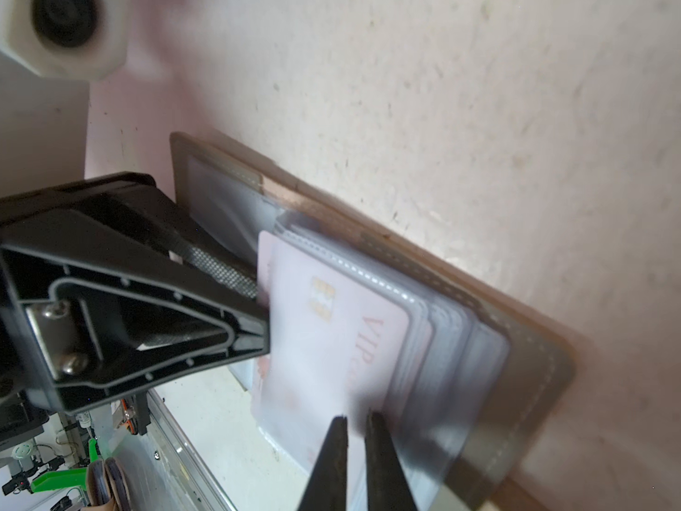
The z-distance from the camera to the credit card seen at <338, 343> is 9.3 cm.
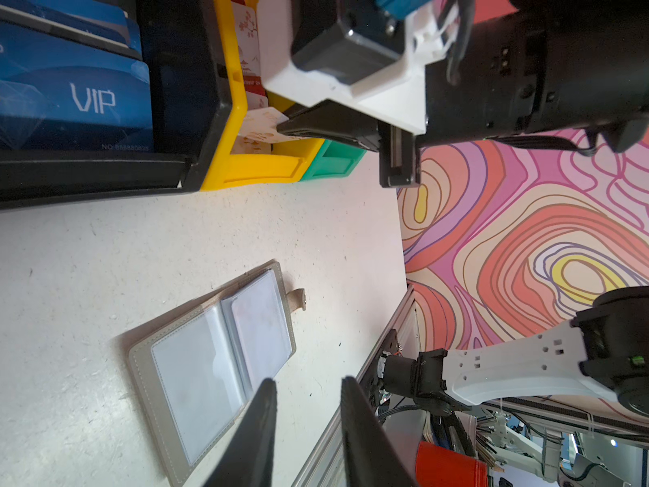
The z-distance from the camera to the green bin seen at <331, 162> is 32.8 cm.
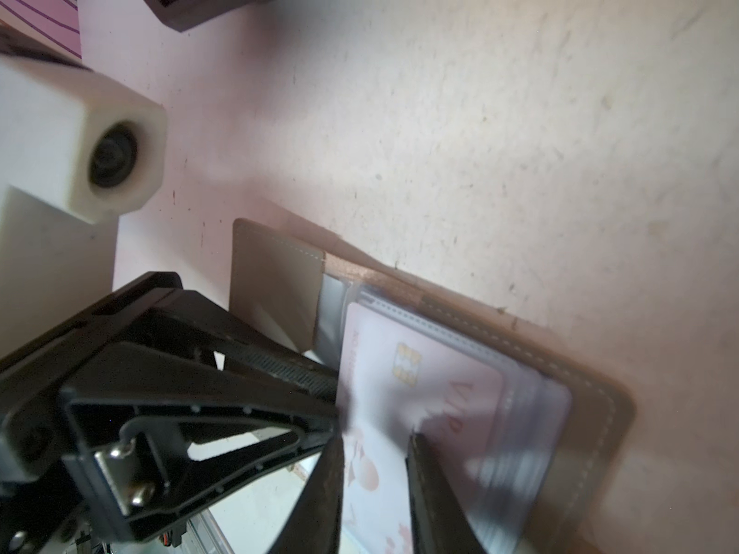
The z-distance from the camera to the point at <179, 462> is 11.6 cm.
